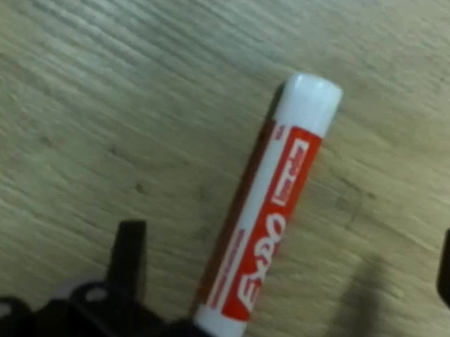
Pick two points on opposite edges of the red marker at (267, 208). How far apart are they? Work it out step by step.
Actual span ~ 1.9 cm
Opposite edges: (235, 195), (290, 218)
Span in pixels = sqrt((290 - 235)**2 + (218 - 195)**2) = 60 px
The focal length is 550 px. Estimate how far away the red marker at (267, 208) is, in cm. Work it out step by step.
Depth = focal length * actual span / span in pixels = 550 * 1.9 / 60 = 17.4 cm
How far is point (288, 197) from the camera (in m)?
0.177
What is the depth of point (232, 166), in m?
0.189
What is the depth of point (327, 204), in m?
0.192
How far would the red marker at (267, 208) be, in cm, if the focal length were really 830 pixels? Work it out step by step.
Depth = focal length * actual span / span in pixels = 830 * 1.9 / 60 = 26.3 cm
